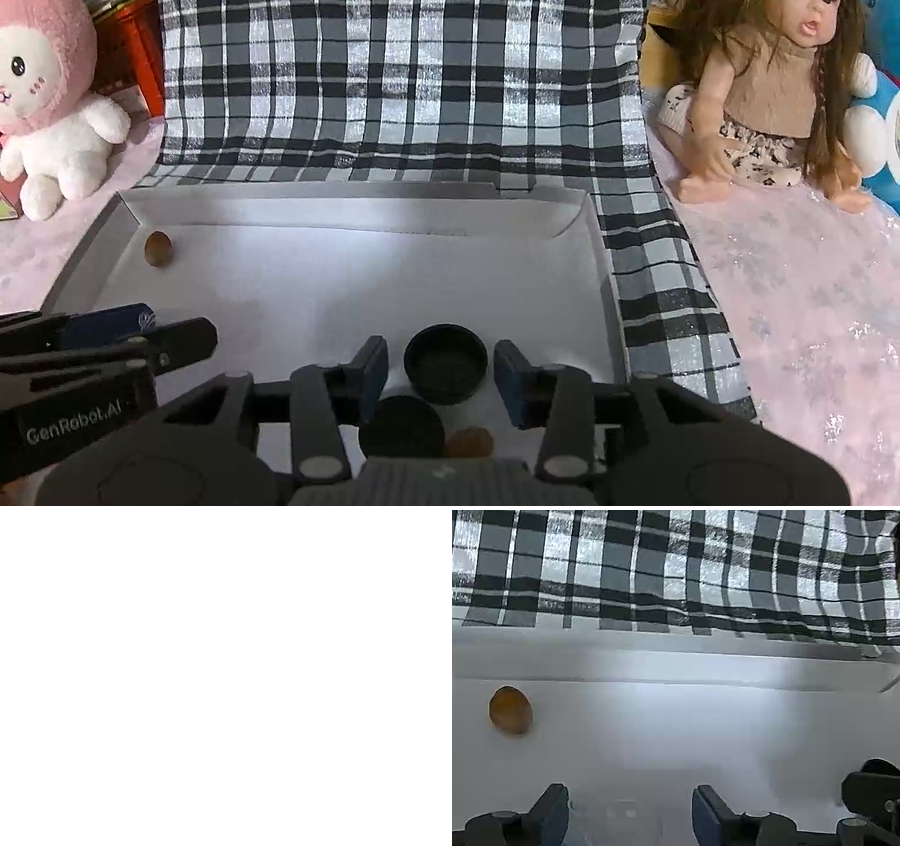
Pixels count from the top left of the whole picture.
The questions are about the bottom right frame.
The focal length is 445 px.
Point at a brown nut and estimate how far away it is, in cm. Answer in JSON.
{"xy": [512, 712], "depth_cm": 19.3}
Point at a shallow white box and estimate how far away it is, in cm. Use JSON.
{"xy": [755, 670], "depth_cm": 24.1}
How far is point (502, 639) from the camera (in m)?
0.208
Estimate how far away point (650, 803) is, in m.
0.184
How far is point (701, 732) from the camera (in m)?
0.215
